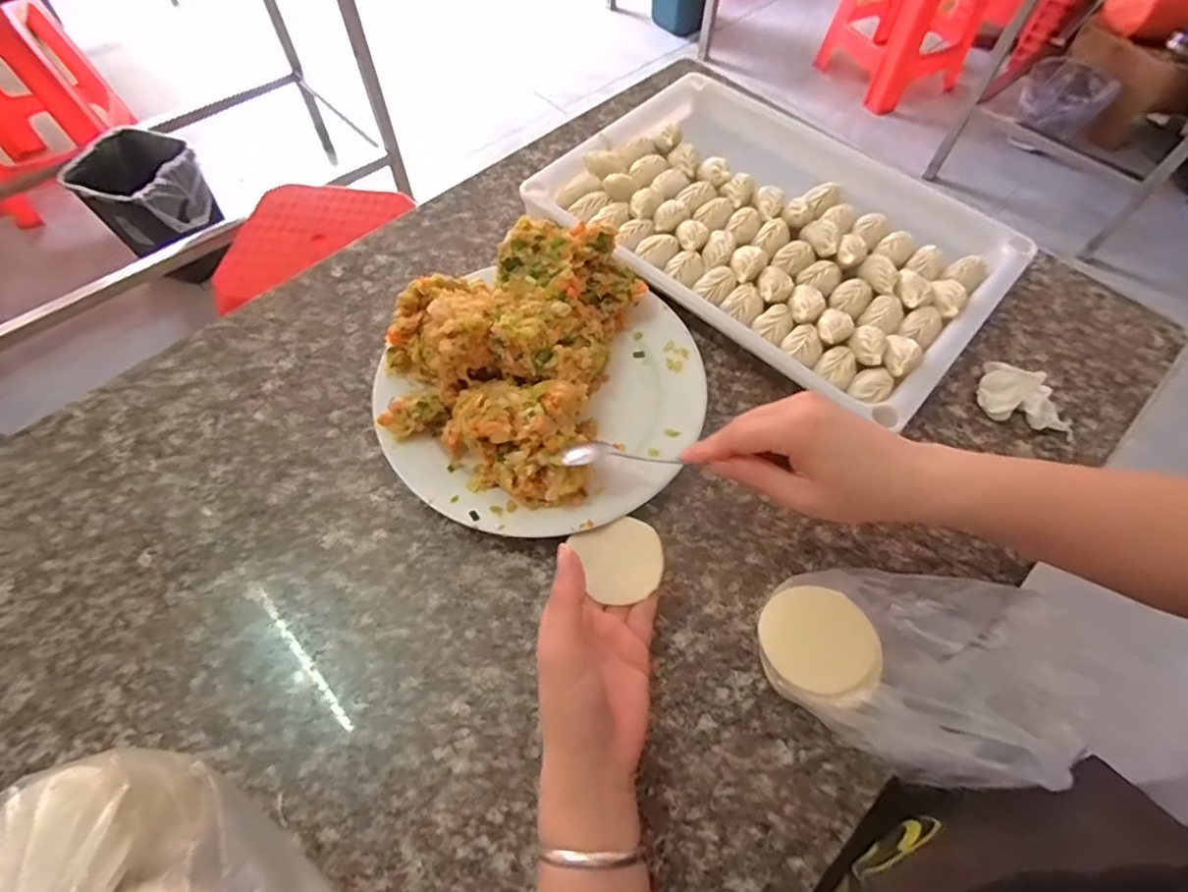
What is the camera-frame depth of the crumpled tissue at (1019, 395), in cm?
46.5
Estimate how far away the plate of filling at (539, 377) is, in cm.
43.0
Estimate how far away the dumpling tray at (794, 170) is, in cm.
53.1
